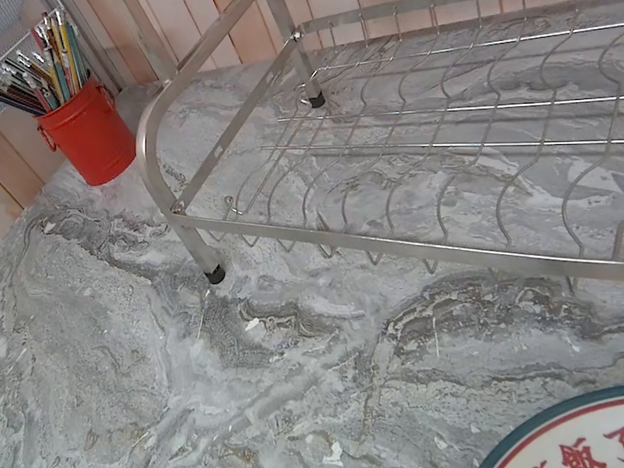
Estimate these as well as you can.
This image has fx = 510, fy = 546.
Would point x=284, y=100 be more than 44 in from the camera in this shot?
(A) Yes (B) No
(B) No
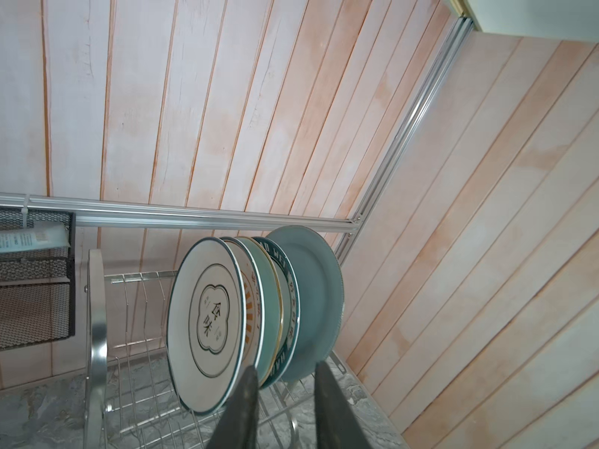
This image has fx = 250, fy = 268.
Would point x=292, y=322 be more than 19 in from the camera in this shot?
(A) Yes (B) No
(B) No
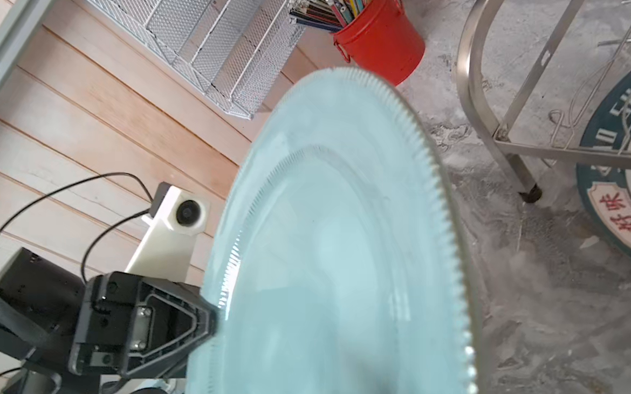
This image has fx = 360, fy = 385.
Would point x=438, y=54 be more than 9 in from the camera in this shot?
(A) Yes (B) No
(A) Yes
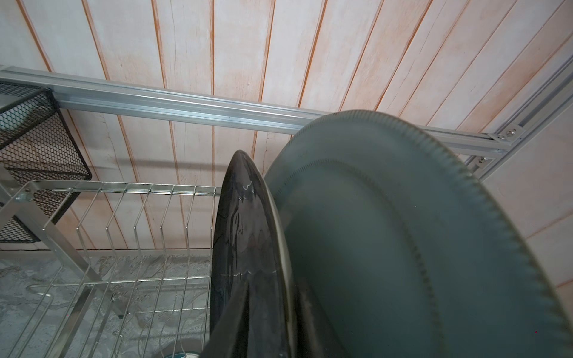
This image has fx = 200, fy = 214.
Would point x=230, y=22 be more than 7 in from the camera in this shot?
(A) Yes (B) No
(A) Yes
